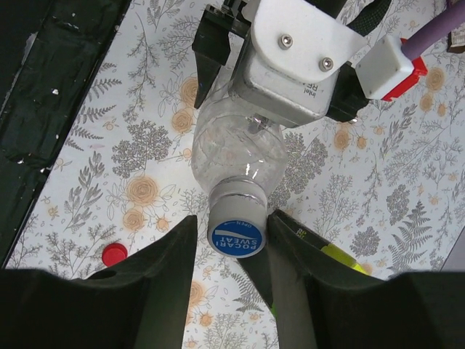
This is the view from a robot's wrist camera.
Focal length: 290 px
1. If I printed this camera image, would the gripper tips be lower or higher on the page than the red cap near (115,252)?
Higher
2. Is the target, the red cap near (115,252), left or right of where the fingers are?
Left
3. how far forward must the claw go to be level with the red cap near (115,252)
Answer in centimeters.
8.3 centimeters
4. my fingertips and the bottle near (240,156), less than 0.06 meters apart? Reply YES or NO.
YES
